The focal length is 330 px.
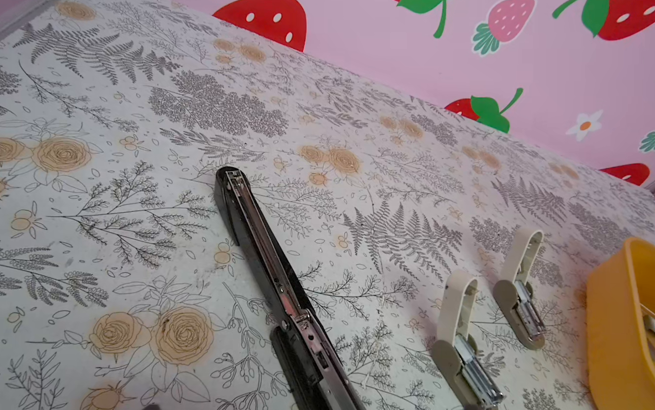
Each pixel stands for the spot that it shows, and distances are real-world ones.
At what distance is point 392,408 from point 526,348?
17.1 cm

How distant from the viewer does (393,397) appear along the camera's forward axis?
0.243 metres

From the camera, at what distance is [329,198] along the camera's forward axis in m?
0.360

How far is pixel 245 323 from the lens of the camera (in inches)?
9.37

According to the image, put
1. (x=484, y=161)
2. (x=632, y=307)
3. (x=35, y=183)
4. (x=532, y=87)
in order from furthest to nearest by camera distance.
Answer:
(x=532, y=87) > (x=484, y=161) > (x=632, y=307) > (x=35, y=183)

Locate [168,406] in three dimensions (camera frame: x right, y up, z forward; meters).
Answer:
(-0.096, -0.114, 0.188)

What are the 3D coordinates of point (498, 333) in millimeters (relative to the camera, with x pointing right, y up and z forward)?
(167, -120, 324)

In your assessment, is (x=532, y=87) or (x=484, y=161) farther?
(x=532, y=87)

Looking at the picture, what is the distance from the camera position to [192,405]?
19.3 centimetres

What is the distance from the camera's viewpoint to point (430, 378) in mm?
265

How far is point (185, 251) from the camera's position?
0.258 metres

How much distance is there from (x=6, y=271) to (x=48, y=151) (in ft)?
0.357

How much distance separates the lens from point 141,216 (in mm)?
263

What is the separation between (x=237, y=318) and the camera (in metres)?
0.239

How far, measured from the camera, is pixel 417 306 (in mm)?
308

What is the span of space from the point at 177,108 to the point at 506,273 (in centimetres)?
38.6

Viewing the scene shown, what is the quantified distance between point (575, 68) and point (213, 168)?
0.659 metres

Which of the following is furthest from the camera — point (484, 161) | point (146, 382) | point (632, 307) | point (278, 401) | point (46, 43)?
point (484, 161)

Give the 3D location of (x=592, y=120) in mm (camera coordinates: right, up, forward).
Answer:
(523, 153, 694)

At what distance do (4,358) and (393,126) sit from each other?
0.484 metres

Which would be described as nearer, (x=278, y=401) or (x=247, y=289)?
(x=278, y=401)

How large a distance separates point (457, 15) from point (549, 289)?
42.0 centimetres
